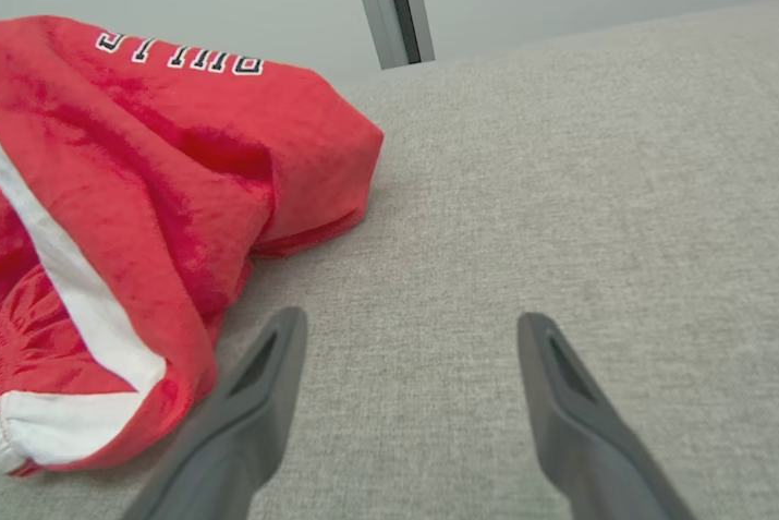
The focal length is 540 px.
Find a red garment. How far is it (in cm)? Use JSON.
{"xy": [181, 157], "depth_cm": 17.3}
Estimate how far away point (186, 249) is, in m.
0.170
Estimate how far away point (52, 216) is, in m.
0.159
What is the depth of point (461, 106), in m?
0.293
